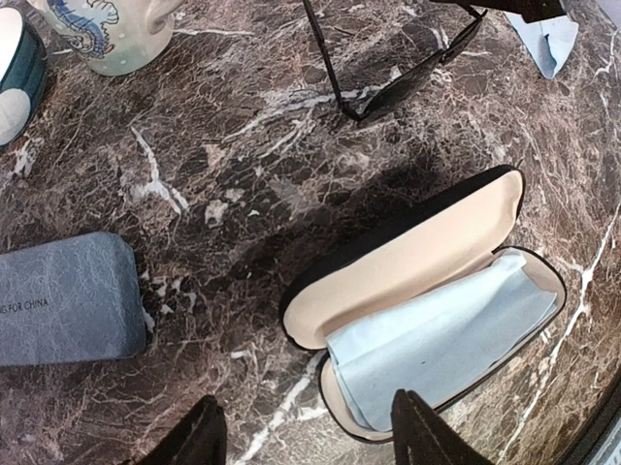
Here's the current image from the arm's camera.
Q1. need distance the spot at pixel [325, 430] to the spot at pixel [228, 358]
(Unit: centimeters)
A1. 7.3cm

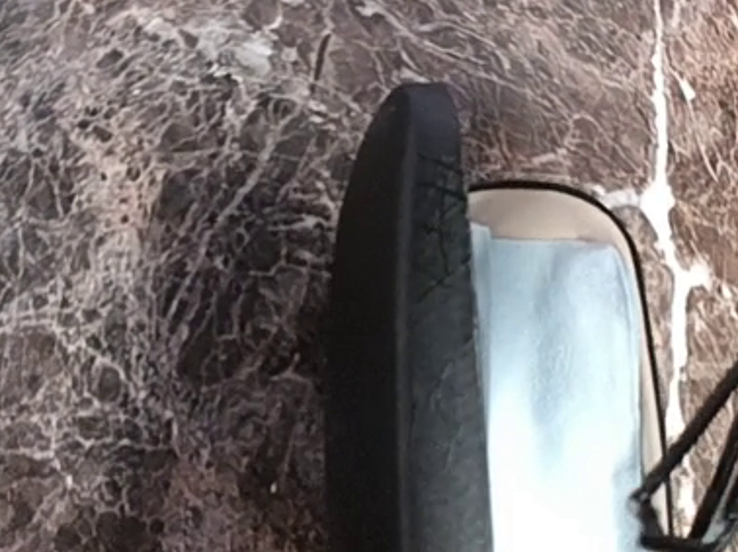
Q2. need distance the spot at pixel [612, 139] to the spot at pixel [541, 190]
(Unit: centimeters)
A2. 4.2cm

